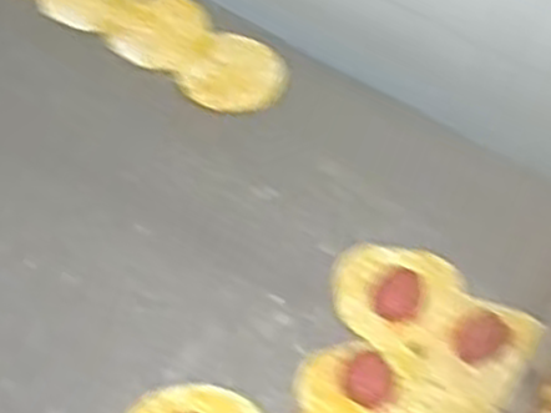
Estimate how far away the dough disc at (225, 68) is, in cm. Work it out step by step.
Opposite edges: (175, 75), (288, 75)
True size ≈ 9.0 cm
Size in the image = 288 - 175 = 113 px
Focal length ≈ 1000 px
Depth = focal length × true size / size in the image = 1000 × 9.0 / 113 = 79.6 cm
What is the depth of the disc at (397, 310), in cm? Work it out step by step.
Opposite edges: (331, 292), (466, 292)
True size ≈ 9.1 cm
Size in the image = 466 - 331 = 135 px
Depth = focal length × true size / size in the image = 1000 × 9.1 / 135 = 67.4 cm
